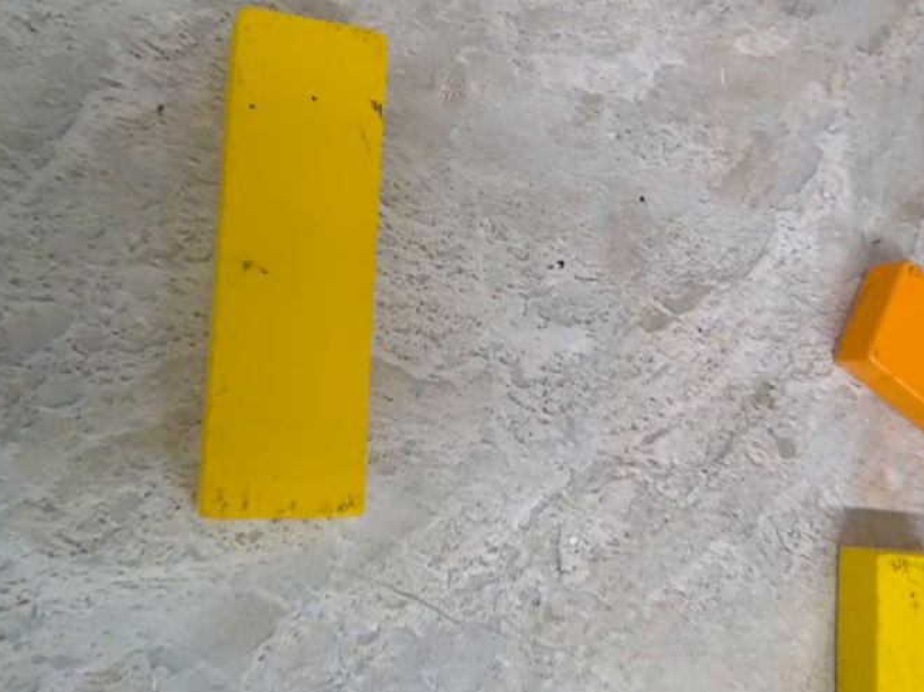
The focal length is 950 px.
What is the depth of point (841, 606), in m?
0.22
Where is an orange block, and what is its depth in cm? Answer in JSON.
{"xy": [919, 348], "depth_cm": 22.8}
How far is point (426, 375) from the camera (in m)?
0.19
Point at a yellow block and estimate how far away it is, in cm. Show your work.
Position in the image: (306, 84)
Edges: (217, 262), (375, 270)
Span in pixels = √((375 − 217)² + (270 − 262)²) = 158 px
Physical span ≈ 2.8 cm
Distance from the camera = focal length × physical span ÷ span in pixels = 950 × 2.8 ÷ 158 = 16.8 cm
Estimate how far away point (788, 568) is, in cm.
21.9
